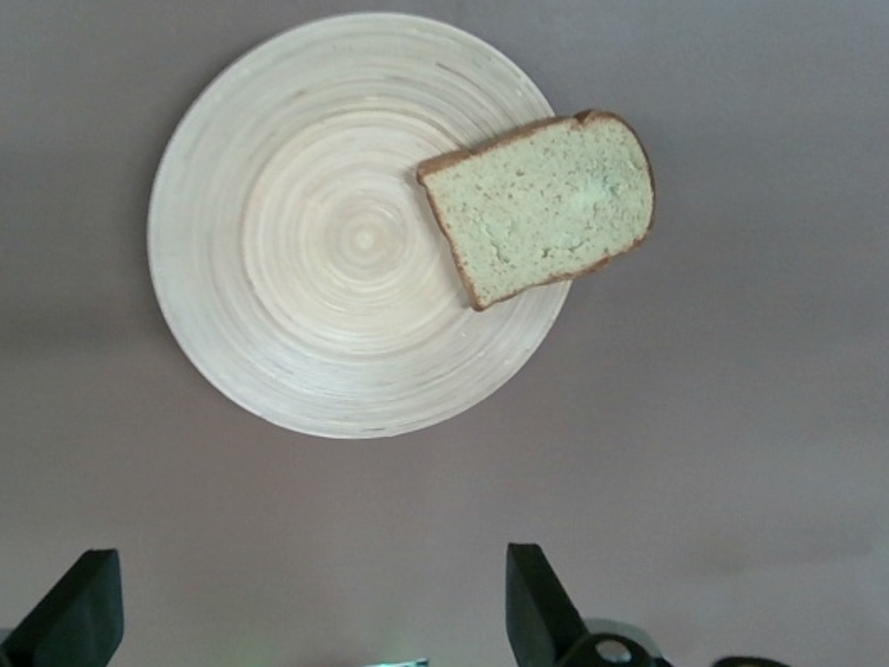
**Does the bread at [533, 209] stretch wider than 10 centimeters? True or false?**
True.

